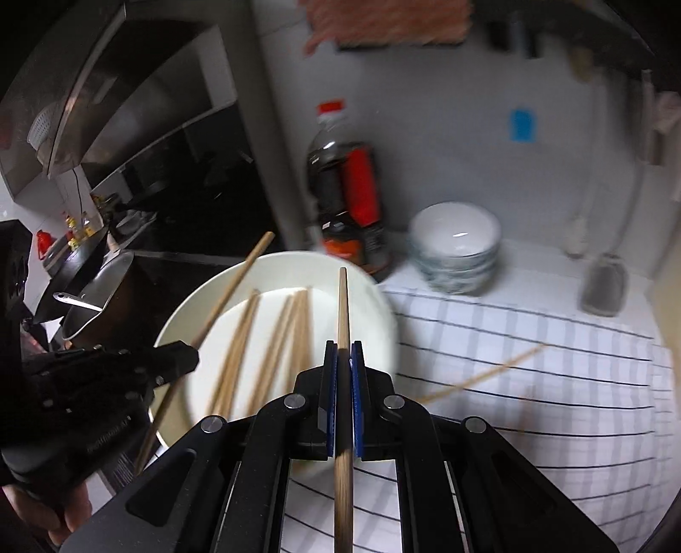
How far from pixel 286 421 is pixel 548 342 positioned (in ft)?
1.10

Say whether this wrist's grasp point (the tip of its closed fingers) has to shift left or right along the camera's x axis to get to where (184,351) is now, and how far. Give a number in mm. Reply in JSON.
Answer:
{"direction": "left", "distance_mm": 107}

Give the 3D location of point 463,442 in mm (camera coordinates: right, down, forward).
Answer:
(35, 44, 60)

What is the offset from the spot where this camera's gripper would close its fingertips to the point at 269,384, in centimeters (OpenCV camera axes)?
(-8.3, 7.0, 14.6)

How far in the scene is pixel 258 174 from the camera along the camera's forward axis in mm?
341

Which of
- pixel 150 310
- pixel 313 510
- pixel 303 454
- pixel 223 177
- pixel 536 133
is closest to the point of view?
pixel 303 454

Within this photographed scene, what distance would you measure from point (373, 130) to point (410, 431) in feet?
1.22

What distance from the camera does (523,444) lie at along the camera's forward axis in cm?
18.8

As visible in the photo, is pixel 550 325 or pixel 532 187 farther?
pixel 532 187

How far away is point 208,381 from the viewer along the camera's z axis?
0.938ft

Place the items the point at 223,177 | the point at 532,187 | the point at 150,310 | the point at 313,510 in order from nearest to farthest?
1. the point at 313,510
2. the point at 532,187
3. the point at 150,310
4. the point at 223,177

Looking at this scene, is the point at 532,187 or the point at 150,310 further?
the point at 150,310

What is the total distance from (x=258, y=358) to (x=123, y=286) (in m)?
0.22

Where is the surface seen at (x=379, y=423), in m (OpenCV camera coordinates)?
(0.011, 0.041, 0.072)

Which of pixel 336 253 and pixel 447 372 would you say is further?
pixel 336 253

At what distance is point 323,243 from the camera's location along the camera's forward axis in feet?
1.18

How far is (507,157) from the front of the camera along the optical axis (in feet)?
0.88

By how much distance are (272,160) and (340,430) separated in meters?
0.39

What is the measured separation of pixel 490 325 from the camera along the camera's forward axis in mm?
287

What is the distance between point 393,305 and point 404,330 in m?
0.04

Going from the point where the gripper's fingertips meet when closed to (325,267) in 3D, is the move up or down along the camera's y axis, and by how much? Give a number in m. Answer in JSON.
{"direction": "up", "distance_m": 0.065}

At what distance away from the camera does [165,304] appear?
0.38 meters

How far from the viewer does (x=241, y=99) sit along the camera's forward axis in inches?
10.45

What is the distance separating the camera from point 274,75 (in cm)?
29.3

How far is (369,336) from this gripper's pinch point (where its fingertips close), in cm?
17.1

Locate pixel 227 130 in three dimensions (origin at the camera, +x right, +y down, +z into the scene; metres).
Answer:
(-0.164, -0.228, 0.298)

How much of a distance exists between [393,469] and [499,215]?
1.199ft
